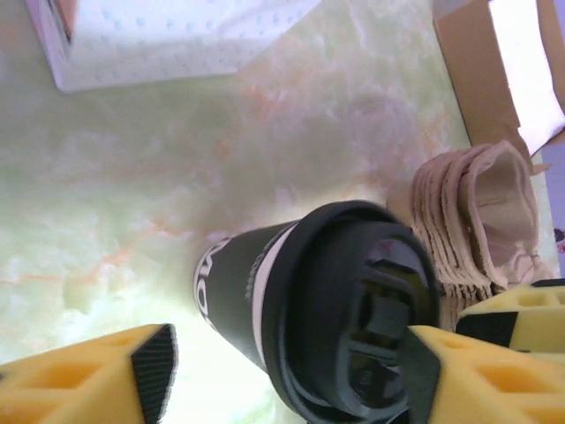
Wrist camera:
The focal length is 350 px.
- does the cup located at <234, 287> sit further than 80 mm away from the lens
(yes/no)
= Yes.
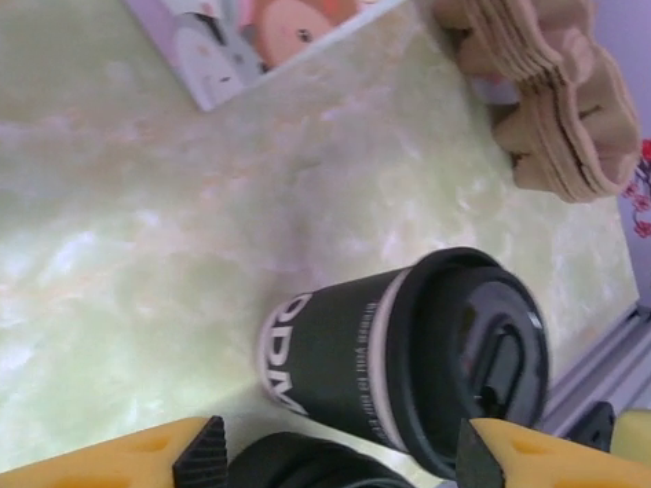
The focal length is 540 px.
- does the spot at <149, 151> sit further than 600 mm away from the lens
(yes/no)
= No.
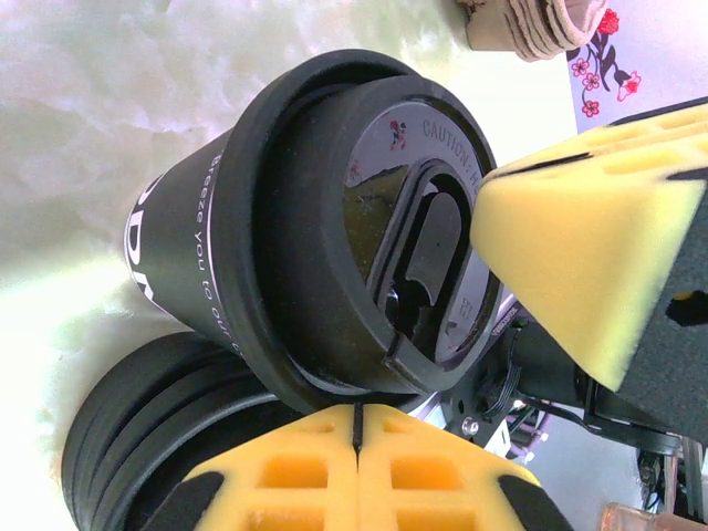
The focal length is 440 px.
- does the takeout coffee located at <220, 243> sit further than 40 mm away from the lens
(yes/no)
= Yes.
